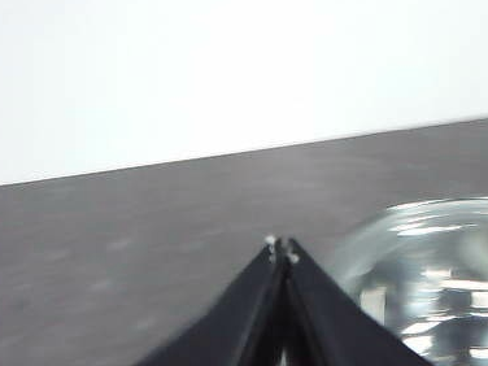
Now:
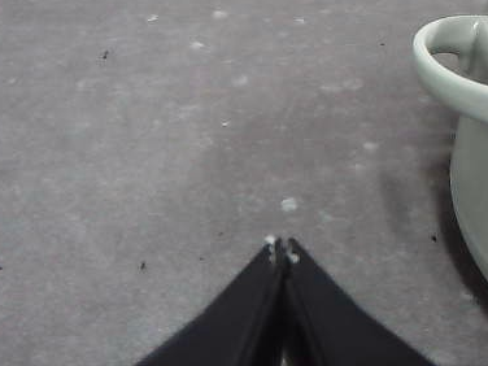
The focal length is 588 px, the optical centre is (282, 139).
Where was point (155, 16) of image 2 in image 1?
[42, 251]
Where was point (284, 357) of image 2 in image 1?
on the gripper
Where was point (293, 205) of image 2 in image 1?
out of view
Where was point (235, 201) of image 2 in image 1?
out of view
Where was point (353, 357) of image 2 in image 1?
on the gripper
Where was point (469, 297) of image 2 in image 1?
out of view
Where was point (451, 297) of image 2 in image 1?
out of view
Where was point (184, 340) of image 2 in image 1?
on the gripper
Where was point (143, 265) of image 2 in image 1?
out of view
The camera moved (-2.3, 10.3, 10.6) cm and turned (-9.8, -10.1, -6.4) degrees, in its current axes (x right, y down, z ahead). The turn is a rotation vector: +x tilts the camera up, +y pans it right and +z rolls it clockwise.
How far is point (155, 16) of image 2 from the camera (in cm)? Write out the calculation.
Match in image 1: (42, 251)
Lens distortion: small
Corrected for the turn = (42, 251) rotated by (9.8, 10.1, 6.4) degrees = (154, 126)
Parallax in y = 126 - 16 = 110 px
Pixels from centre = 126 - 139 = -13 px
Depth = (focal length * move down - pixels from centre * move ahead) / parallax = (588 * 10.3 - (-13) * 10.6) / 110 = (6056.4 - (-137.8)) / 110 = 6194.2 / 110 = 56.3 cm
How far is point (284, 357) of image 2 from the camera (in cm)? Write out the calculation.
Match in image 1: it moves with the camera, so can't triangulate
Depth by eye ≈ 12.0 cm
